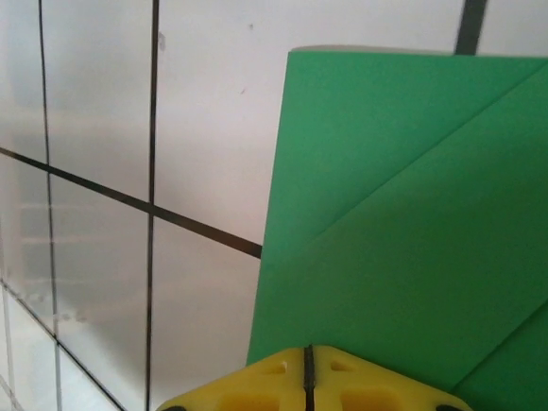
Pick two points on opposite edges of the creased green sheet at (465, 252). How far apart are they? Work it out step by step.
Physical size: about 3.5 cm
Opposite edges: (407, 166), (516, 326)
Size in pixels = sqrt((516 - 407)^2 + (326 - 166)^2) = 194 px
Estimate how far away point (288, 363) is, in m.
0.080
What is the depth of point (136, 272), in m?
0.148
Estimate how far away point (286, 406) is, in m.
0.064
